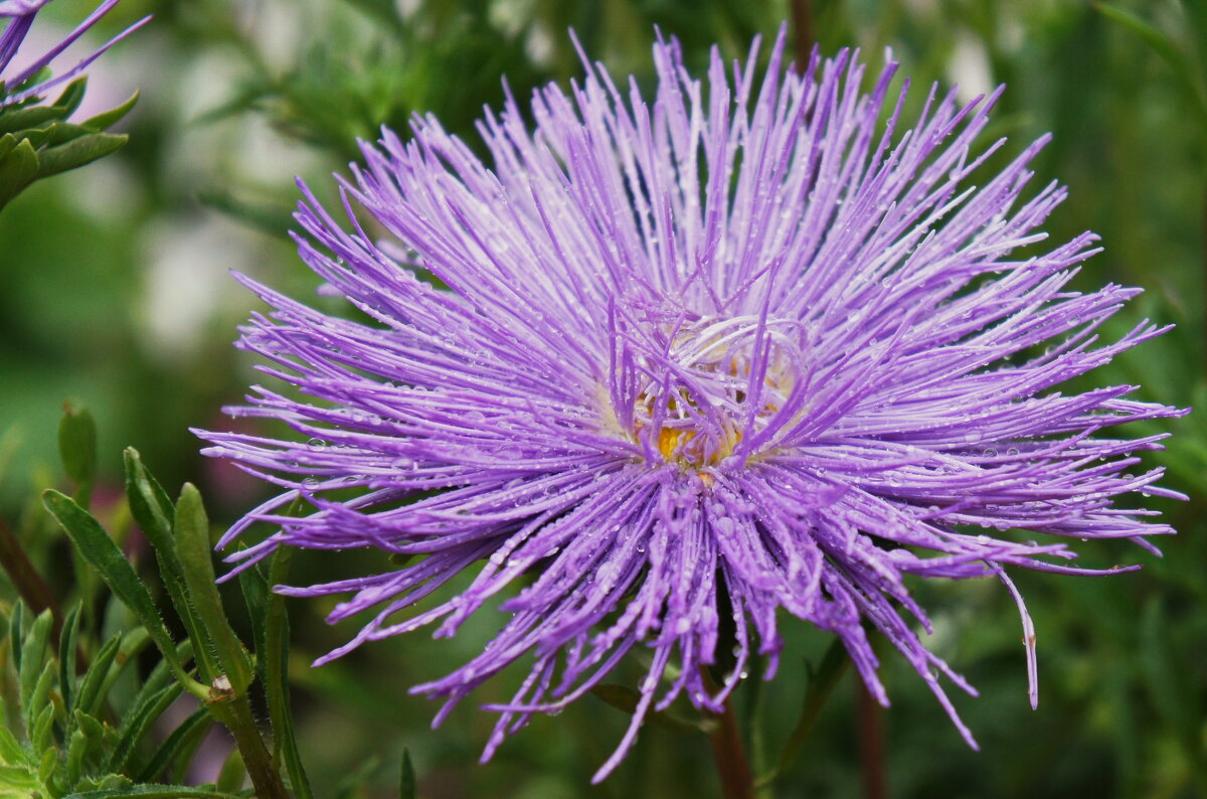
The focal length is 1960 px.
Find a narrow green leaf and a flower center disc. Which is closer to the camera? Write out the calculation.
Narrow green leaf: pixel (164, 549), depth ≈ 19.0 cm
Flower center disc: pixel (713, 387), depth ≈ 21.8 cm
Depths: 19.0 < 21.8
Closer: narrow green leaf
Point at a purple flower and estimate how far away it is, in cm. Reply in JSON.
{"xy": [692, 382], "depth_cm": 20.7}
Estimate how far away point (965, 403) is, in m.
0.201
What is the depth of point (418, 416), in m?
0.195
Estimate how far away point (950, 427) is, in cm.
20.3
